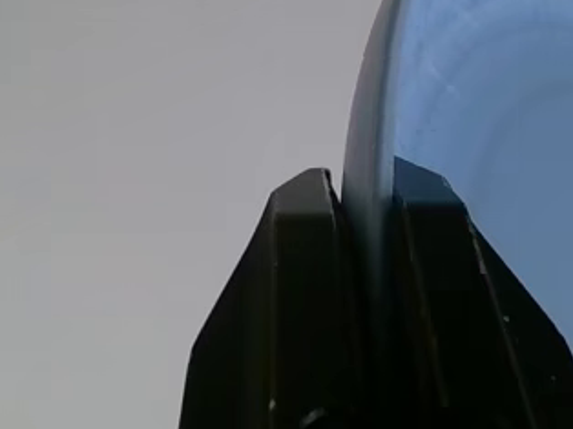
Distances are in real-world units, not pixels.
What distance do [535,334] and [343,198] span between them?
2.6 centimetres

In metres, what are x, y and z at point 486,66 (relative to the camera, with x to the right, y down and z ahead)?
(0.038, -0.028, 0.135)

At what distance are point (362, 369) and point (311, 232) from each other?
0.047 feet

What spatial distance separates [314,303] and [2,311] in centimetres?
51.4

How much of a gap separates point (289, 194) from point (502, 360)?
0.028 meters

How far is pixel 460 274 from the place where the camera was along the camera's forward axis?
0.229 feet

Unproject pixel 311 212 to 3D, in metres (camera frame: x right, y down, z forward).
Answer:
(0.002, 0.000, 0.076)

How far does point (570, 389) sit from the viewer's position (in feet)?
0.213

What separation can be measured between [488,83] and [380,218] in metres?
0.071

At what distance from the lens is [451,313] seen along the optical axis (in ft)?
0.219

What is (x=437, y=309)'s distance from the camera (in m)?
0.067

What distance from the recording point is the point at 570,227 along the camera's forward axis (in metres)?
0.140

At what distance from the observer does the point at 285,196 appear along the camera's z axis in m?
0.079

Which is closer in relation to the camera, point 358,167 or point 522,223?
point 358,167

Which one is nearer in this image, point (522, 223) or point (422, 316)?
point (422, 316)

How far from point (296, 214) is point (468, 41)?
0.072 meters

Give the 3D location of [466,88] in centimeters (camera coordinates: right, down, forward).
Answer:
(3.3, -2.3, 13.1)

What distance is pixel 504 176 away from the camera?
0.440 ft

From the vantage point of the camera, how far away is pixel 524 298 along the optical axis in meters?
0.070

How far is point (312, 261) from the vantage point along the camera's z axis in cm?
7.1
